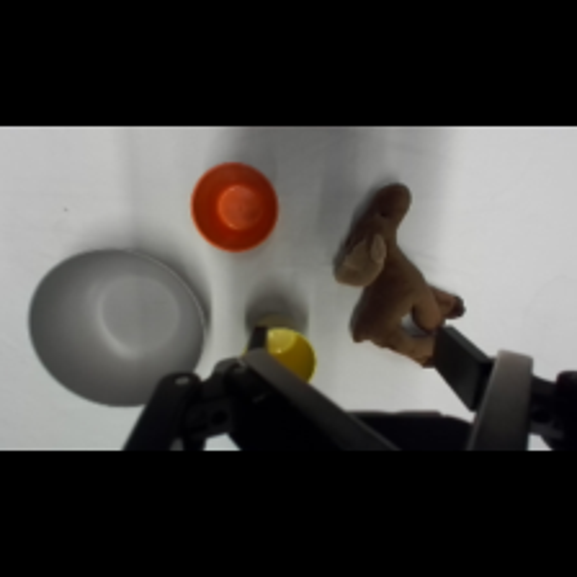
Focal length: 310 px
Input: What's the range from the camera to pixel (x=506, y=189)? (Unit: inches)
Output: Approx. 15.0 inches
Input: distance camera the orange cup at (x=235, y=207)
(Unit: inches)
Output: Approx. 14.1 inches
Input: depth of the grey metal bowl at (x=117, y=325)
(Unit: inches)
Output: Approx. 15.0 inches
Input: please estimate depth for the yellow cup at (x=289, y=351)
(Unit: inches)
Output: Approx. 15.3 inches
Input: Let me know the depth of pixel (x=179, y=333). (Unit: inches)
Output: Approx. 15.3 inches
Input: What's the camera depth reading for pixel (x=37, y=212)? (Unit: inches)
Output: Approx. 13.6 inches
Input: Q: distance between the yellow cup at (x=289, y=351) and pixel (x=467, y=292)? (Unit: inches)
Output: Approx. 9.7 inches
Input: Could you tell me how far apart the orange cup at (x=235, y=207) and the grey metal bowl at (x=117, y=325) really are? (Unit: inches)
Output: Approx. 8.1 inches
